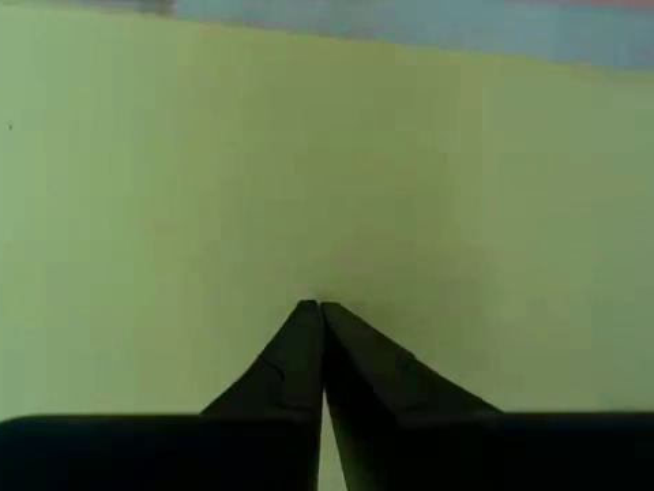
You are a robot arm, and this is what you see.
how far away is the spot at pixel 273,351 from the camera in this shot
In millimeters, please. 75 mm
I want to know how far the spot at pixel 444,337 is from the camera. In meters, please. 0.108 m
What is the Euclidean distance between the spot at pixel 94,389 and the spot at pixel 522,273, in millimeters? 112 mm
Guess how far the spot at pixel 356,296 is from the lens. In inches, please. 4.2 in
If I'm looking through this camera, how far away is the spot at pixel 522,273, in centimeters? 10.5 cm
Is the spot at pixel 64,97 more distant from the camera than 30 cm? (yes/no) no
